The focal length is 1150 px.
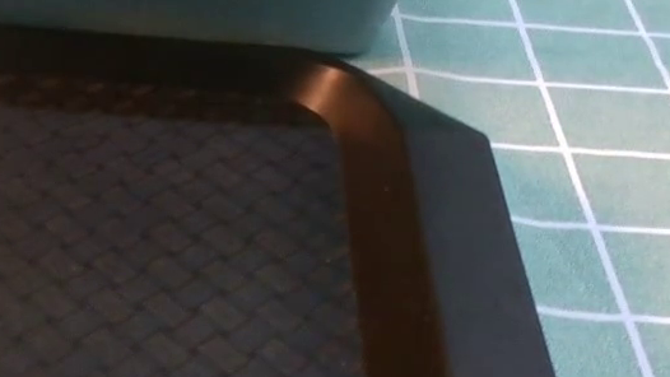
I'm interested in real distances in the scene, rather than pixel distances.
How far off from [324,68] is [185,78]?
0.045 m

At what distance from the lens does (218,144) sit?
1.176 feet

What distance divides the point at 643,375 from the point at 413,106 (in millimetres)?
103

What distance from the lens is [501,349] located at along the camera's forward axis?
276mm

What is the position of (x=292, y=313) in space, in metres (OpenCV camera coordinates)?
(-0.011, 0.033, 0.306)

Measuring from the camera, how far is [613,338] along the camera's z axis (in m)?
0.325

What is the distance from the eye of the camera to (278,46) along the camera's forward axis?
387 mm

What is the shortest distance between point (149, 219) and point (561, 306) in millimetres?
120

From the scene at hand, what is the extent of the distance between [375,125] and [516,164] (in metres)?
0.056

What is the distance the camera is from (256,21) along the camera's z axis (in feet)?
1.305

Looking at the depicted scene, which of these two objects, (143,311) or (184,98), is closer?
(143,311)

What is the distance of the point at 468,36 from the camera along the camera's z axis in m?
0.443

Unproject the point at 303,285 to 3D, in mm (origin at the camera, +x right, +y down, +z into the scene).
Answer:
(-9, 27, 315)

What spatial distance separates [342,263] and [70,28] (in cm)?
13.8

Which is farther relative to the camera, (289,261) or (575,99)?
(575,99)

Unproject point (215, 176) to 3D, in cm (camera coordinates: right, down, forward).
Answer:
(-3.6, -0.4, 34.7)

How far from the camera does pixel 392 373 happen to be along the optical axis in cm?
28.5

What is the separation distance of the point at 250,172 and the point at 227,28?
7.1cm

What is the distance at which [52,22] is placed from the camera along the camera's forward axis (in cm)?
39.3

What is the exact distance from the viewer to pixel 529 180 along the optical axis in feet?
1.242
